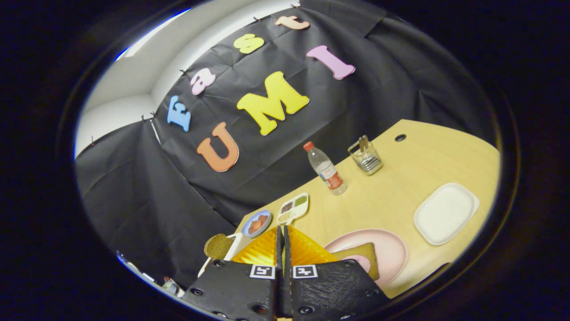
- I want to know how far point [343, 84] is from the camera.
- 26.7 in
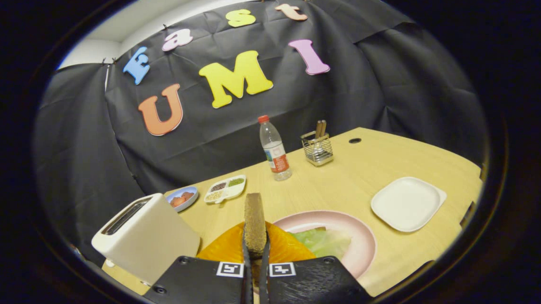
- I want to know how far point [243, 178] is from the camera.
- 22.9 in
